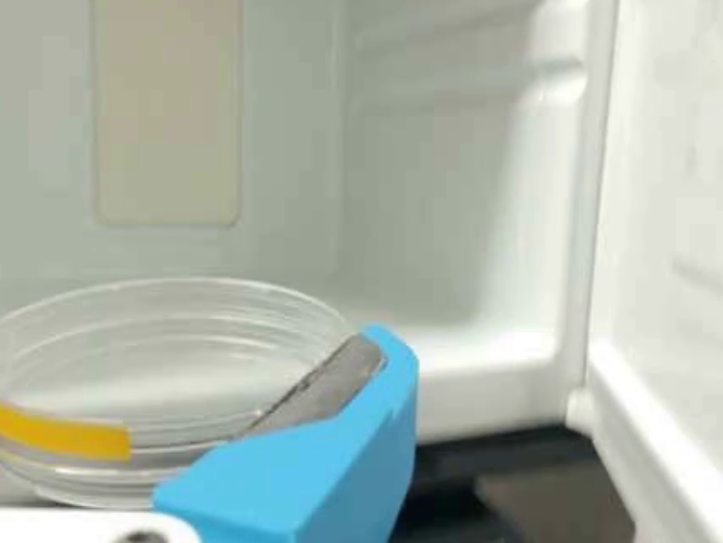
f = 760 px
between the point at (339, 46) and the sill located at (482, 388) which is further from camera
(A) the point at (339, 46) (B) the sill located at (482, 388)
A
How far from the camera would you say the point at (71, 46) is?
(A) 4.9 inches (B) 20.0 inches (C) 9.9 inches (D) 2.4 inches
B
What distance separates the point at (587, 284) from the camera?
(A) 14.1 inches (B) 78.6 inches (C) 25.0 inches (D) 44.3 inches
A
